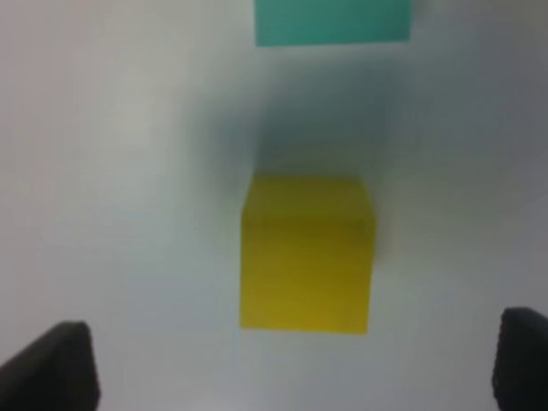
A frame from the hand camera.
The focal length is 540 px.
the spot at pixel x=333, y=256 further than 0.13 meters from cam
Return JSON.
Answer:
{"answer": true}
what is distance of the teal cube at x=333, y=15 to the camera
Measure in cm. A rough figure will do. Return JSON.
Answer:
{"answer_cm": 14}
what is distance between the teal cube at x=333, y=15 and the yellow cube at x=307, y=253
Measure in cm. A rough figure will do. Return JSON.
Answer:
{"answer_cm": 7}
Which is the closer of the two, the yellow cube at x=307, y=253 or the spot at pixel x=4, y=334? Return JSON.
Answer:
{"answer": "yellow cube at x=307, y=253"}
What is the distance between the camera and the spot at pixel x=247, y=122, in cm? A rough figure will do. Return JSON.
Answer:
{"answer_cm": 19}
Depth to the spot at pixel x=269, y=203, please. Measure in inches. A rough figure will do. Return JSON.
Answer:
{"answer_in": 7}
